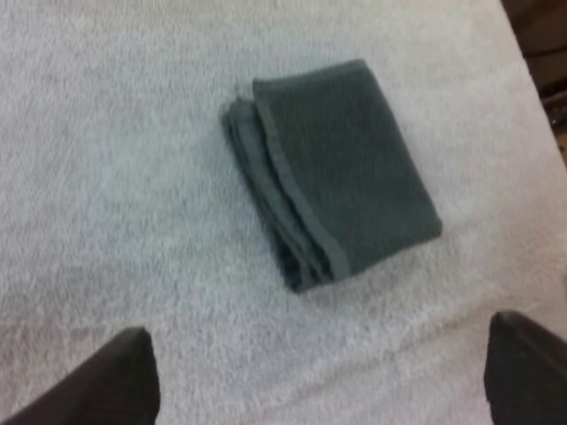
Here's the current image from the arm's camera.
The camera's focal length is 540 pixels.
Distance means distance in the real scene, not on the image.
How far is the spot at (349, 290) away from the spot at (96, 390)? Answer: That's roughly 11.2 inches.
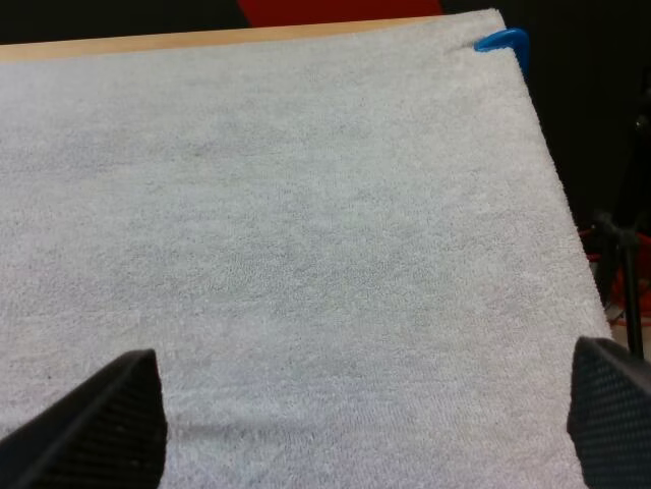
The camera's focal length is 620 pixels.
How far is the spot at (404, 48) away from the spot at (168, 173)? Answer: That's roughly 11.0 inches.
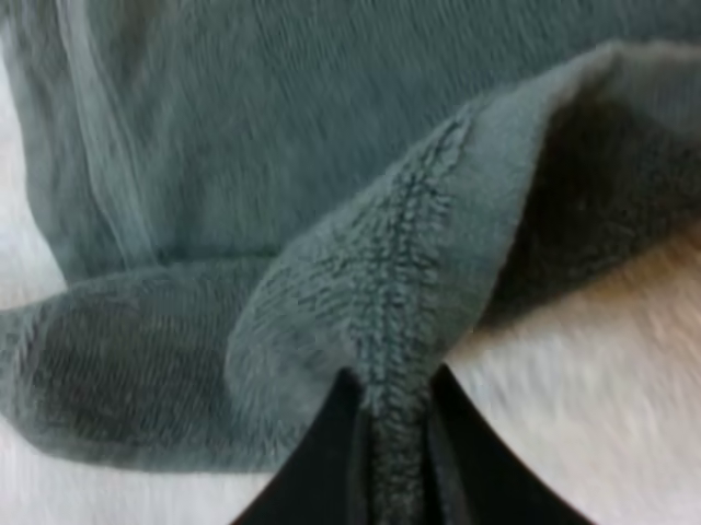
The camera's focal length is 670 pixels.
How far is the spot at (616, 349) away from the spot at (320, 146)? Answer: That's roughly 3.5 inches.
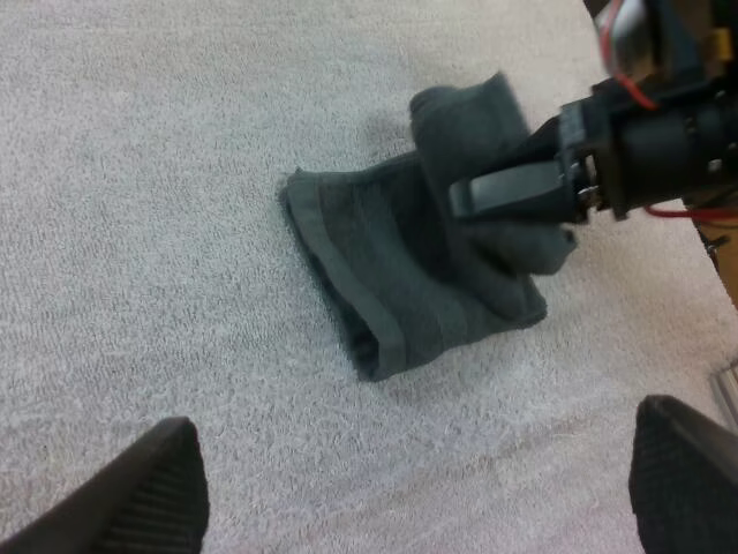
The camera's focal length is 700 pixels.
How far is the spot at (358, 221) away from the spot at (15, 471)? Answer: That's roughly 8.6 inches.
